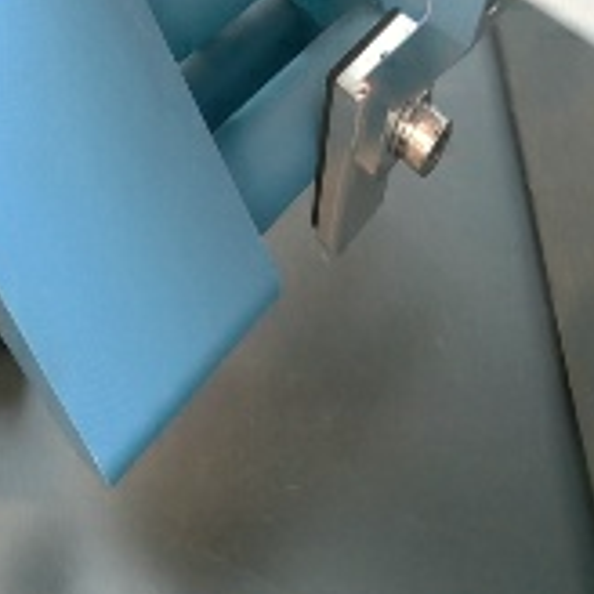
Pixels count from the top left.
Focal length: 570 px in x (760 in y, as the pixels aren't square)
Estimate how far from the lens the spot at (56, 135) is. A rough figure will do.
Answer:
About 8 centimeters.
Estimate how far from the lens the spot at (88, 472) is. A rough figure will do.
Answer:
About 20 centimeters.
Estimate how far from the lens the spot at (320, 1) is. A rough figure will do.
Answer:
About 14 centimeters.
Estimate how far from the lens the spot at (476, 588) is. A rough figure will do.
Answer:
About 20 centimeters.
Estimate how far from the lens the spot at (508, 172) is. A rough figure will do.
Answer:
About 26 centimeters.
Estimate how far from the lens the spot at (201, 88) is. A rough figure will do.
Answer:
About 13 centimeters.
